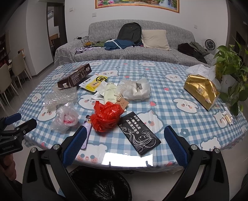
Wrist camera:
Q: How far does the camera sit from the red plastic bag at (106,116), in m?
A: It's 0.204 metres away.
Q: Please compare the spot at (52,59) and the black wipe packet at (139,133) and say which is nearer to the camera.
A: The black wipe packet at (139,133) is closer to the camera.
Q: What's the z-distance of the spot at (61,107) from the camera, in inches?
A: Looks like 8.1 inches.
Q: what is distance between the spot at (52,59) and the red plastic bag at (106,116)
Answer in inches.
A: About 130.1 inches, straight-line.
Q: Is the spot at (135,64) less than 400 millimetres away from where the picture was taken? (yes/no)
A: no
